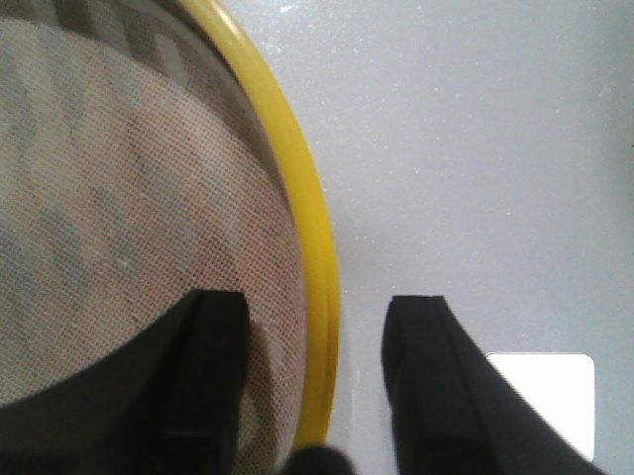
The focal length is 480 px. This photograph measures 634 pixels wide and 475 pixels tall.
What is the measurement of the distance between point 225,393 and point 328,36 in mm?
129

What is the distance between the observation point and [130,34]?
0.141 m

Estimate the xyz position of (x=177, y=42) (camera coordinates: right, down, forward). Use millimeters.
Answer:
(-40, -50, 139)

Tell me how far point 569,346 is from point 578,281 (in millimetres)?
22

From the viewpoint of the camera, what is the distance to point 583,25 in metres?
0.168

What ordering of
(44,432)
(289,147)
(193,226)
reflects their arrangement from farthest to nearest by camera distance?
(193,226), (289,147), (44,432)

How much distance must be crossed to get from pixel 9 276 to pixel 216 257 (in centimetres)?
6.1

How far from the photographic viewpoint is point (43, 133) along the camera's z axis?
14.2cm

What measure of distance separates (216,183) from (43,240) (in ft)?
0.175

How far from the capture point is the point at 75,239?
143mm

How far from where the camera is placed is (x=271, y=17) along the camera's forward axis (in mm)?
169

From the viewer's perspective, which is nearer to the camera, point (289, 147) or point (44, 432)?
point (44, 432)

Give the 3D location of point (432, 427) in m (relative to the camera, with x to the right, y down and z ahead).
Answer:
(0.017, 0.032, 0.075)

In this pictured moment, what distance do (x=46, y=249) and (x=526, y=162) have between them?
15.5cm

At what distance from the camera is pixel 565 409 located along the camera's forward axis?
164 millimetres

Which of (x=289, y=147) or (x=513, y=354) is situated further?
(x=513, y=354)

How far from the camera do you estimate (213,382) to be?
83 millimetres

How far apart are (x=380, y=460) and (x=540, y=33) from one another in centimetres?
15.5

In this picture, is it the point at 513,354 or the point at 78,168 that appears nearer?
the point at 78,168

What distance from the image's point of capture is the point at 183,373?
85 mm

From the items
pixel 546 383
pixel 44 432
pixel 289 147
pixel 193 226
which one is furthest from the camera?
pixel 546 383

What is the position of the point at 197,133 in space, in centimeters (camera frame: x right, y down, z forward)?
(-3.5, -2.4, 14.1)

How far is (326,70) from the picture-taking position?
169 mm
